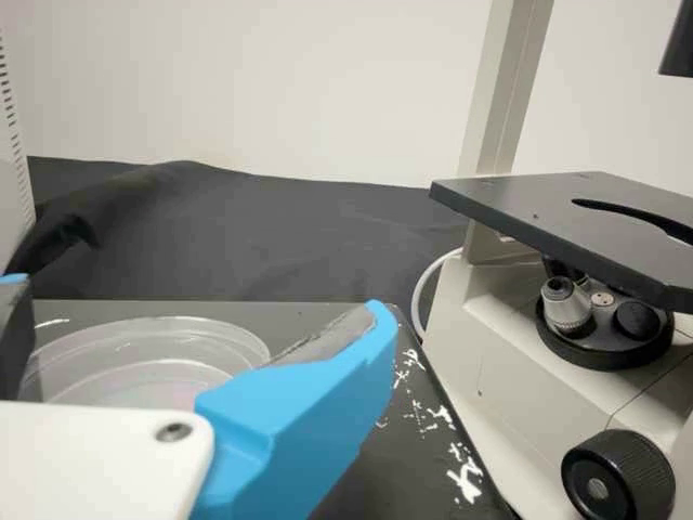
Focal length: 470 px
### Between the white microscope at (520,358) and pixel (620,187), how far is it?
~15.3cm

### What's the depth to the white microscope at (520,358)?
~30.4cm

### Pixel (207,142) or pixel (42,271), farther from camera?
pixel (207,142)

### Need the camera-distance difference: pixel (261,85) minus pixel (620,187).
~56.4cm

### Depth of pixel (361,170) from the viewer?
~97.9cm

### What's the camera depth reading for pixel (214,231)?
~66.5cm

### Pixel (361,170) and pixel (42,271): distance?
~63.0cm

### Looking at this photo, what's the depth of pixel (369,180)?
~98.7cm

